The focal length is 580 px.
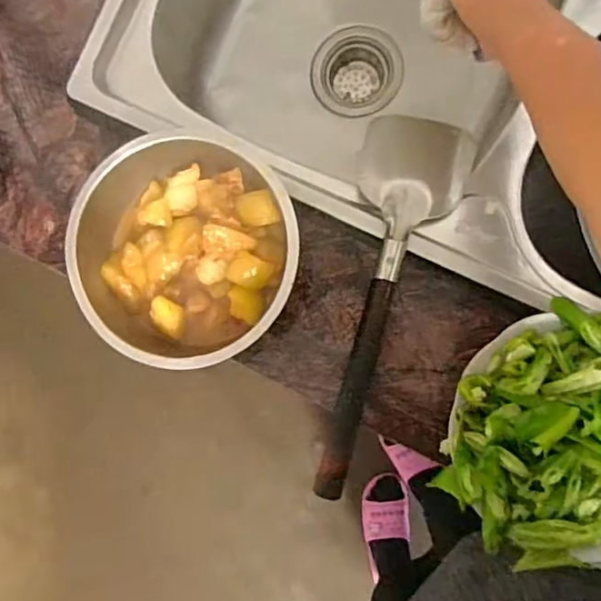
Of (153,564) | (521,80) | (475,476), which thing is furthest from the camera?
(153,564)

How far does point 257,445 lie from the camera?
1308 mm

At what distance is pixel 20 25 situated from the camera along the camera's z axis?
0.564m

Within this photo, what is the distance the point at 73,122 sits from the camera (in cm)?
55.9

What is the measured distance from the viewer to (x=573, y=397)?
17.06 inches

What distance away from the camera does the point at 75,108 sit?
0.561 m

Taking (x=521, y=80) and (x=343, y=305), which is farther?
(x=343, y=305)

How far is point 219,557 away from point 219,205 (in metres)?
1.062

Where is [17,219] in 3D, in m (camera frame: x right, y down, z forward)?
(-0.277, -0.077, 0.563)

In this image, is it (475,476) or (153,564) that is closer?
(475,476)

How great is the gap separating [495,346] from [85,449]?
1.113 metres

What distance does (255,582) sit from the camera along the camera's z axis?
130.2cm

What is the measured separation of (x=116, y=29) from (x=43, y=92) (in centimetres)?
9.3

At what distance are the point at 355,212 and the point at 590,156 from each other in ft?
0.704

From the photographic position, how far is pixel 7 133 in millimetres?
556

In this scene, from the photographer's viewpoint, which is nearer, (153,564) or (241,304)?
(241,304)

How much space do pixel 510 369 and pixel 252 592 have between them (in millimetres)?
1067

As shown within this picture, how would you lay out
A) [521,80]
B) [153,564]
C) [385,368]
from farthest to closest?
[153,564] → [385,368] → [521,80]

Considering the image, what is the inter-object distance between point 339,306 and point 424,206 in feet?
0.377

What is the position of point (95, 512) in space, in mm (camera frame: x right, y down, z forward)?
(-484, 501, 1332)

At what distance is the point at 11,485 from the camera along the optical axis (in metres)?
1.334

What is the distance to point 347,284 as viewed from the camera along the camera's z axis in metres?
0.537

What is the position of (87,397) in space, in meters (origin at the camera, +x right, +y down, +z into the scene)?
(-0.493, 0.229, 1.319)
